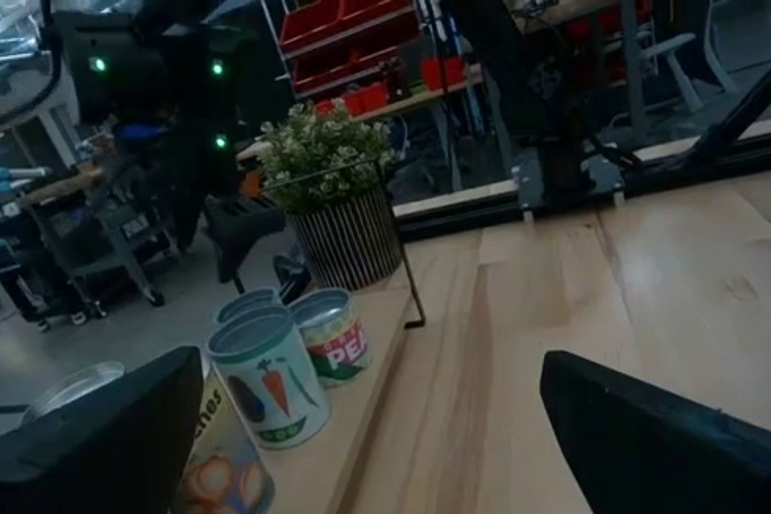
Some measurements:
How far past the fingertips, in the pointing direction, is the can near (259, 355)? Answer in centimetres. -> 19.5 centimetres
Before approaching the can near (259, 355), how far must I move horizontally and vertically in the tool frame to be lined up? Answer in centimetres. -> left by 6.1 centimetres / down by 9.6 centimetres
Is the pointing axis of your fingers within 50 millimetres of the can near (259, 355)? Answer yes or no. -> no
